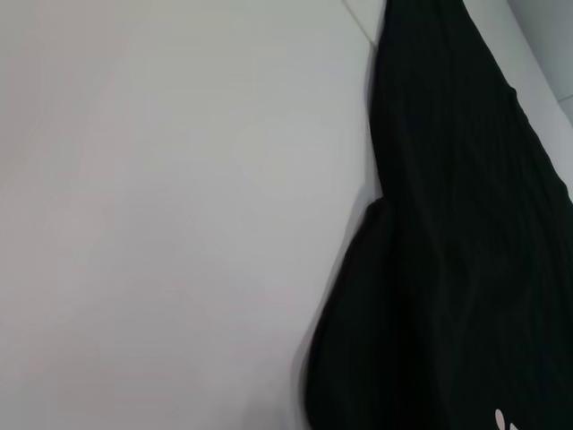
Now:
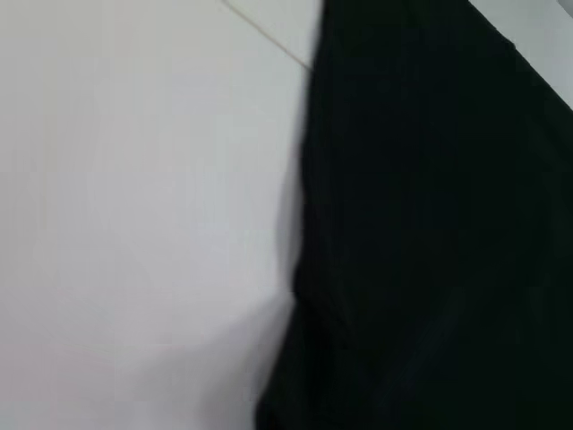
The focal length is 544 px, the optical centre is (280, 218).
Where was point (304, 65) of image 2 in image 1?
[372, 44]
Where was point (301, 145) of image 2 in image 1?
[366, 106]
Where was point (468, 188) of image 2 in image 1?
[482, 195]
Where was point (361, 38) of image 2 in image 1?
[410, 37]
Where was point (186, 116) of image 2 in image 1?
[285, 44]
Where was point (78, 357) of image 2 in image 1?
[202, 213]
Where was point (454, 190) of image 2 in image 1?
[473, 192]
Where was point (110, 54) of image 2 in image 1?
out of view
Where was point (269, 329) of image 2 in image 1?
[340, 252]
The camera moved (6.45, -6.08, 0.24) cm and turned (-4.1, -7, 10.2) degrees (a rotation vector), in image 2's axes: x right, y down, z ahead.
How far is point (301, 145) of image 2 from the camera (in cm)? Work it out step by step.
Match in image 1: (366, 106)
Lens distortion: small
Corrected for the turn = (366, 106) rotated by (4.1, 7, -10.2) degrees = (412, 41)
Parallax in x = 412 - 301 = 111 px
Pixels from centre = 412 - 280 = 132 px
Depth = (focal length × move right - pixels from centre × move ahead) / parallax = (544 × 6.45 - 132 × 0.24) / 111 = (3508.8 - 31.68) / 111 = 3477.12 / 111 = 31.3 cm
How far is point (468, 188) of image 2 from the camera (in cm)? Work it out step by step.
Match in image 1: (482, 195)
Lens distortion: small
Corrected for the turn = (482, 195) rotated by (4.1, 7, -10.2) degrees = (552, 110)
Parallax in x = 552 - 468 = 84 px
Pixels from centre = 552 - 280 = 272 px
Depth = (focal length × move right - pixels from centre × move ahead) / parallax = (544 × 6.45 - 272 × 0.24) / 84 = (3508.8 - 65.28) / 84 = 3443.52 / 84 = 41.0 cm
